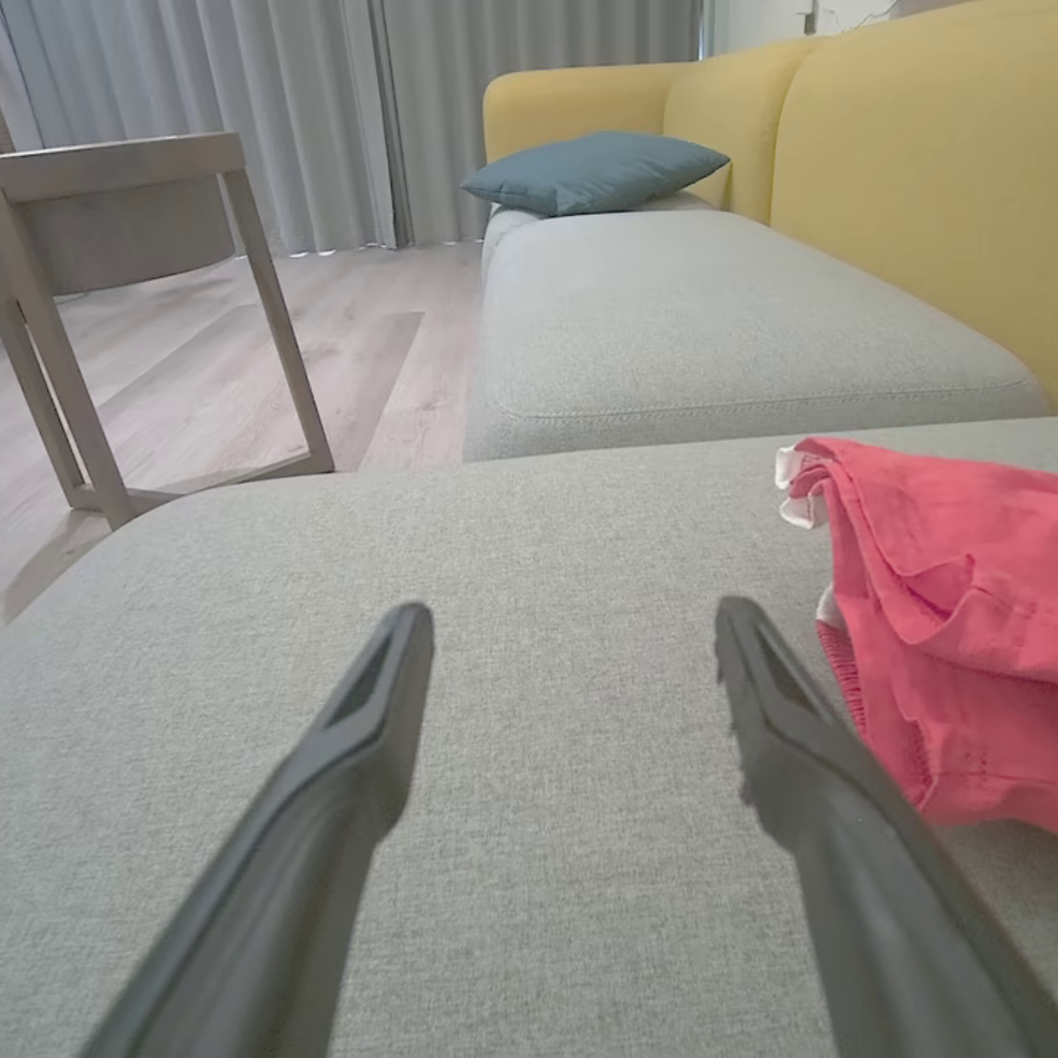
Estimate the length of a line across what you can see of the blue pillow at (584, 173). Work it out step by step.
True size: about 65.3 cm
Edge pixels: (463, 184), (729, 162)
Size in pixels = sqrt((729 - 463)^2 + (184 - 162)^2) = 267 px
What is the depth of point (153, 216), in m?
0.87
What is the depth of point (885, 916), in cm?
6.1
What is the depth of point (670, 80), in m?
2.47
